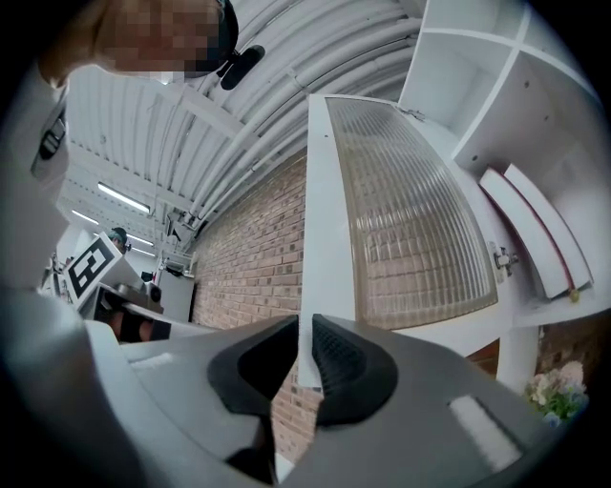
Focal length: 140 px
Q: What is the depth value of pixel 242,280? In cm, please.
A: 100.3 cm.
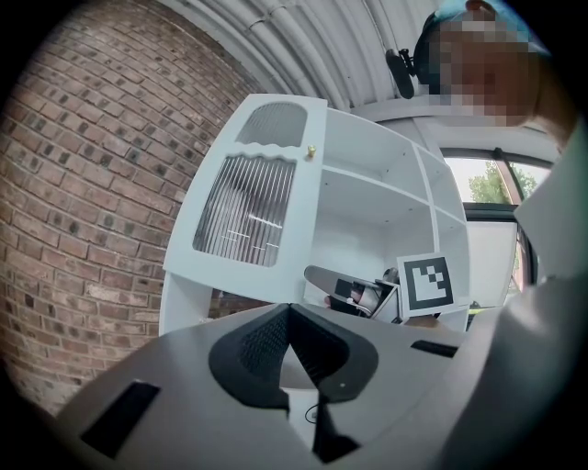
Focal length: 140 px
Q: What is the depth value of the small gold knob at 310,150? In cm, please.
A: 28.6 cm.
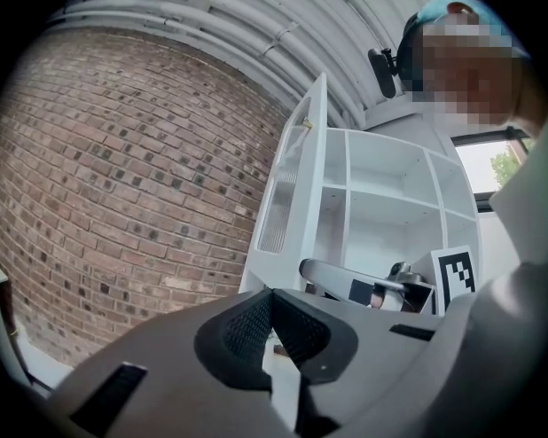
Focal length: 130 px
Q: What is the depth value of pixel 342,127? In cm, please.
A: 98.8 cm.
